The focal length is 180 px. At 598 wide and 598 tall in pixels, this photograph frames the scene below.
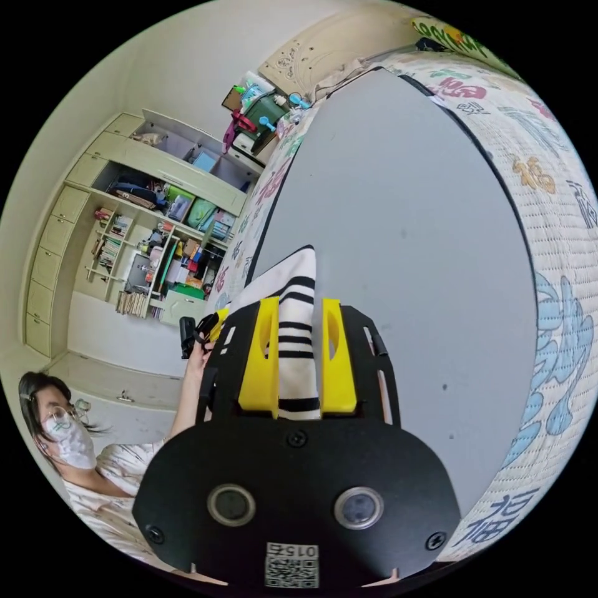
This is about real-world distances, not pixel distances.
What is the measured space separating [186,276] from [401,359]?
3.554 m

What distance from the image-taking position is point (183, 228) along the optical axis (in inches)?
96.81

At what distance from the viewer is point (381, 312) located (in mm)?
153

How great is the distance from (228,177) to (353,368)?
411.6 cm

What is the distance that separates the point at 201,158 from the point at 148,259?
2.168 m

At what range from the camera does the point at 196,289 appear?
9.794ft

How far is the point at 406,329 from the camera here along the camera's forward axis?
131 millimetres

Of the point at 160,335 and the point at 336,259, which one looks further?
the point at 160,335

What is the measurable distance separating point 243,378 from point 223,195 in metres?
3.630

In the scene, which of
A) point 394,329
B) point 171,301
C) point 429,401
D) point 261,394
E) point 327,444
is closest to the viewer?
point 327,444

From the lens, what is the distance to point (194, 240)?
2.710 meters

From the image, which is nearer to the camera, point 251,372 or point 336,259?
point 251,372

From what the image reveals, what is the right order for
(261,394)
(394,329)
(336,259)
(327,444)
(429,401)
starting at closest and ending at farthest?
(327,444) → (261,394) → (429,401) → (394,329) → (336,259)

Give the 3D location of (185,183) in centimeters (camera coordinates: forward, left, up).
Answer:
(227.4, 196.7, 201.7)

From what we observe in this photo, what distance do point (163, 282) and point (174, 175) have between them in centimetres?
189.9

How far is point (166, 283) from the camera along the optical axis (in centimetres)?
262.9

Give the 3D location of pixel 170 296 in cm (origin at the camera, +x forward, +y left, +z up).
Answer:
(243.5, 212.1, 5.4)

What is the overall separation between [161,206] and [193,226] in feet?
2.441

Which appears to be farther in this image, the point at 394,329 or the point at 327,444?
the point at 394,329

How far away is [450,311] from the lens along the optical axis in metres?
0.106

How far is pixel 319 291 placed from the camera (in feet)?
0.724

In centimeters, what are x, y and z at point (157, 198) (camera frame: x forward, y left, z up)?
(212.5, 241.2, 172.8)

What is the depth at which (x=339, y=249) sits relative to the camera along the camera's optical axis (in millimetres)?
217
